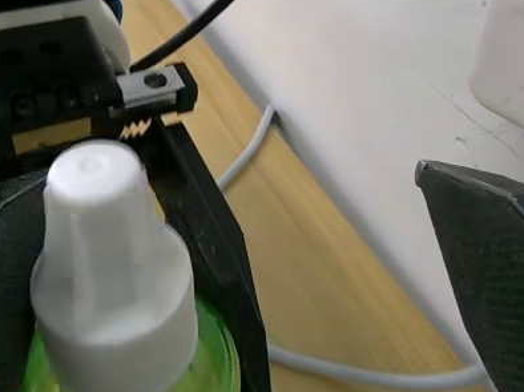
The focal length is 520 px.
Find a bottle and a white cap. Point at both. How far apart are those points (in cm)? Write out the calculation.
Bottle: pixel (134, 364), depth ≈ 7.5 cm
White cap: pixel (111, 285), depth ≈ 7.2 cm
Gap in the image plane ≈ 1.3 cm
Depth gap = 7.5 - 7.2 = 0.3 cm
Distance = sqrt(gap in the image plane^2 + depth gap^2) = sqrt(1.3^2 + 0.3^2) = 1.3 cm
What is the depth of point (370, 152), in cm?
35.9
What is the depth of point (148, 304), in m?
0.07
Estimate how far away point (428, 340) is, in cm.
29.0
